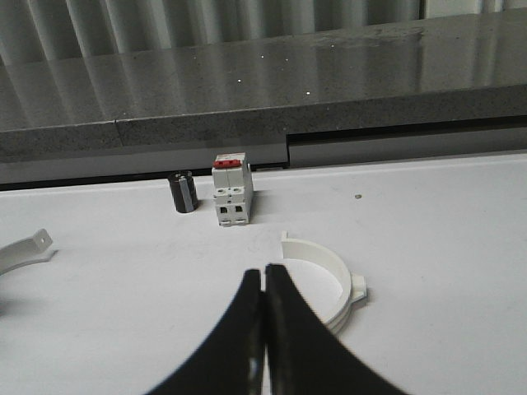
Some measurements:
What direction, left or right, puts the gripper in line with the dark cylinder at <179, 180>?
Left
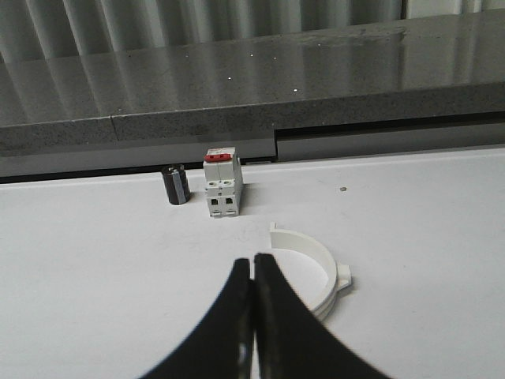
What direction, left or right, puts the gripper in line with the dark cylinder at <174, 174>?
Left
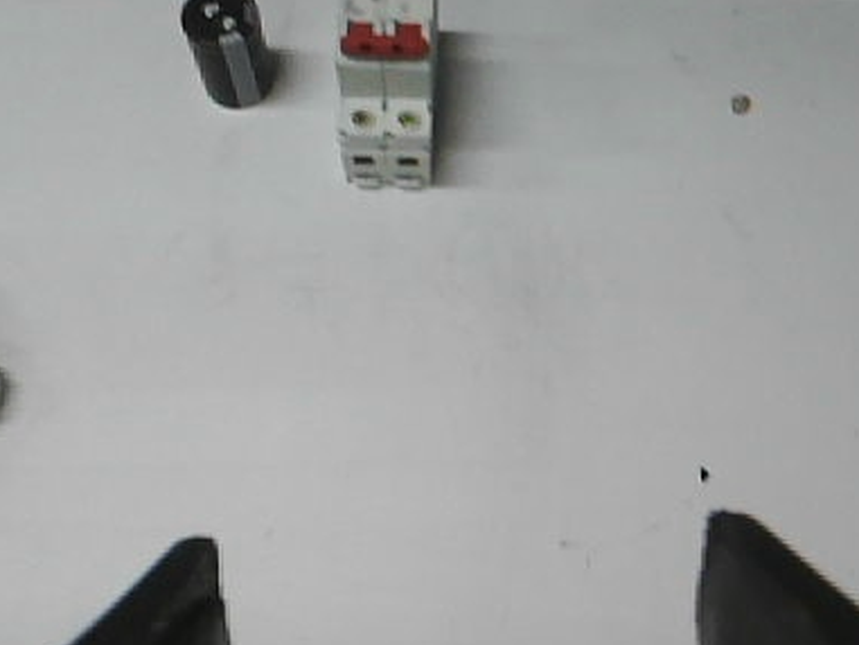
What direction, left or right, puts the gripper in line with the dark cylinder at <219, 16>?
Left
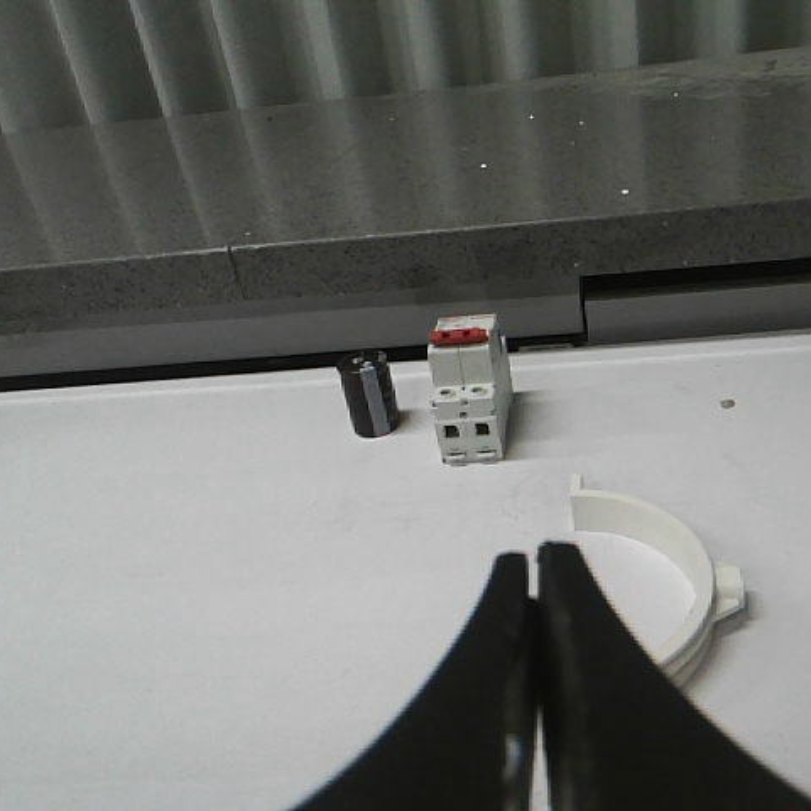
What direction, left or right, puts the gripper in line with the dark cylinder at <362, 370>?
Left
